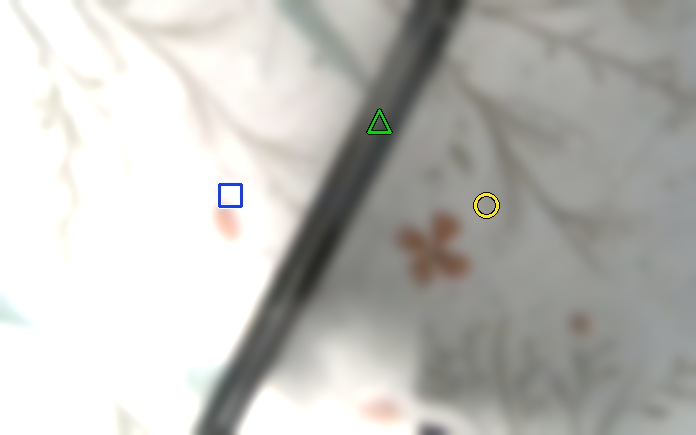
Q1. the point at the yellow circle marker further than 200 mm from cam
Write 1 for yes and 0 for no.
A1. 0

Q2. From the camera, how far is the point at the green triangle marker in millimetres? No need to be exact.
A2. 94 mm, roughly.

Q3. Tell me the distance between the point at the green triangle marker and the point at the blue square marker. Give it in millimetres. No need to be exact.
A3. About 33 mm.

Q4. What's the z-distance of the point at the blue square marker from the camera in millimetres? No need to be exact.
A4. About 102 mm.

